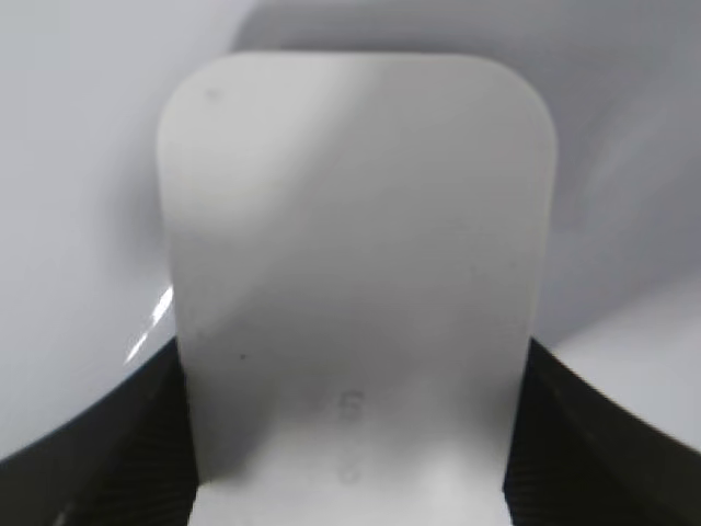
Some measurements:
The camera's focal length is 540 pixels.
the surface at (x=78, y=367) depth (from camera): 0.165m
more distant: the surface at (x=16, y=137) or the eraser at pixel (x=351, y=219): the surface at (x=16, y=137)
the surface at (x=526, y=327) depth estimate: 0.089m
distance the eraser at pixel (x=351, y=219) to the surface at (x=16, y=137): 0.102m
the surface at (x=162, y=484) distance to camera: 0.087m
